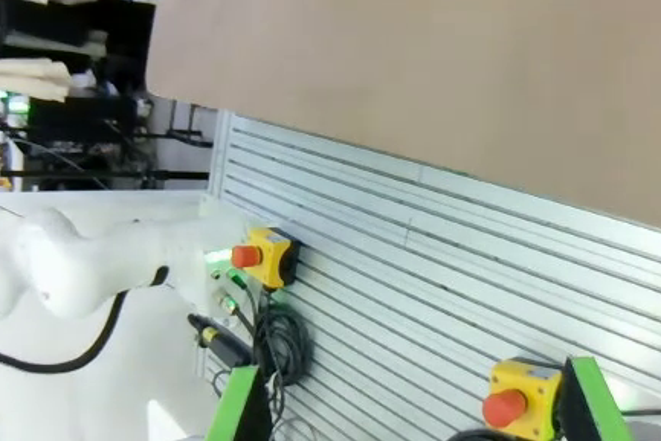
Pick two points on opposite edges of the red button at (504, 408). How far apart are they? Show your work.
Actual size ≈ 4.7 cm
Edges: (482, 415), (525, 403)
Apparent size = √((525 − 482)² + (415 − 403)²) = 45 px
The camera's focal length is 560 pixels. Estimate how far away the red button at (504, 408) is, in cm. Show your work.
Depth = focal length × actual size ÷ apparent size = 560 × 4.7 ÷ 45 = 58.5 cm
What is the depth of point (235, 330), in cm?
101.4
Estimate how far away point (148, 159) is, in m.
2.912
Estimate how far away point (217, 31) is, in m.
0.801
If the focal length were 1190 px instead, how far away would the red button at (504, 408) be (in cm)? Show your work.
Depth = focal length × actual size ÷ apparent size = 1190 × 4.7 ÷ 45 = 124.3 cm
